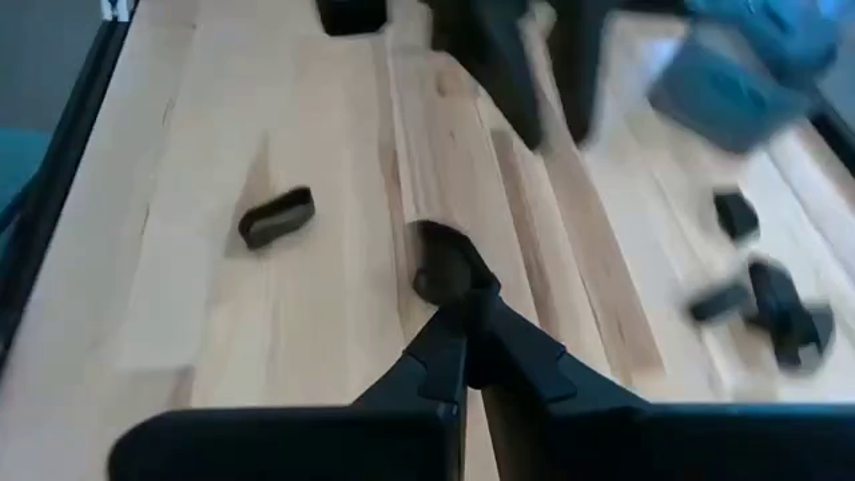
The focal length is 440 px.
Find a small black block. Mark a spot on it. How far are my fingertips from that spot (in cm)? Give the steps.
Where the fingertips would meet: at (476, 315), depth ≈ 10.9 cm
Small black block: at (738, 214), depth ≈ 37.8 cm
Forward = object depth - fingertip depth = 37.8 - 10.9 = 26.9 cm
Right of the fingertips ≈ 25.6 cm
Down from the fingertips ≈ -4.2 cm
Distance = √(forward² + right² + down²) = √(26.9² + 25.6² + (-4.2)²) = 37.4 cm
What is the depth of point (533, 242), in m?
0.342
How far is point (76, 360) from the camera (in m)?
0.240
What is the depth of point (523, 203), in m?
0.361
